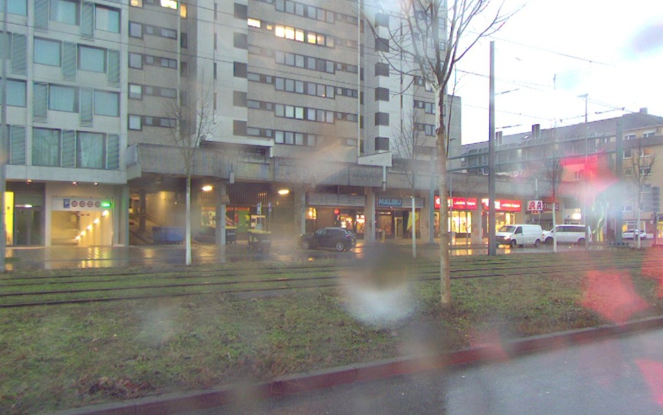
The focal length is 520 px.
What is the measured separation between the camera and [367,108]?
61.8 metres

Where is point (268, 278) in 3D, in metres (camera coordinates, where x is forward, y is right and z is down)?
(11.37, -1.41, 1.50)

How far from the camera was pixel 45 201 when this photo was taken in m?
34.3

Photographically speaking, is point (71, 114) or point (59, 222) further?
point (59, 222)

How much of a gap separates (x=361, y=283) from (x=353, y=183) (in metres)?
39.8

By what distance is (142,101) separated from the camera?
47581 millimetres

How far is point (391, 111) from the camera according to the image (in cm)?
6164

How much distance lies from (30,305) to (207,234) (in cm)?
3476

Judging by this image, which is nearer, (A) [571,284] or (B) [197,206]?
(A) [571,284]

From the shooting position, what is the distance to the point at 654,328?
697 cm

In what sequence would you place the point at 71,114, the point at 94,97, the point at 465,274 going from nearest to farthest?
the point at 465,274
the point at 71,114
the point at 94,97

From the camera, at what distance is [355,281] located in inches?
432

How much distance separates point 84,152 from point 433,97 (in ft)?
112

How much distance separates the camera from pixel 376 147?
60.1 m

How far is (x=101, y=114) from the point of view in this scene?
34493 mm

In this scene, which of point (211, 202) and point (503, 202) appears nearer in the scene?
point (211, 202)

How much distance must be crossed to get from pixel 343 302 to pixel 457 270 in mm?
6625

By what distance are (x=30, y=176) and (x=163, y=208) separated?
63.8 ft

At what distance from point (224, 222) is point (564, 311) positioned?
34.5 metres

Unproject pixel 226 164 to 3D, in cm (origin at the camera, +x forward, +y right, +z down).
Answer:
(3833, -782, -309)

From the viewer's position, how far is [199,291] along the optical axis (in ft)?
29.2

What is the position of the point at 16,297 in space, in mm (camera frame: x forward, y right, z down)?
(8039, -5080, 1395)

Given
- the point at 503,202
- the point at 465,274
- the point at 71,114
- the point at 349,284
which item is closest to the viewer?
the point at 349,284
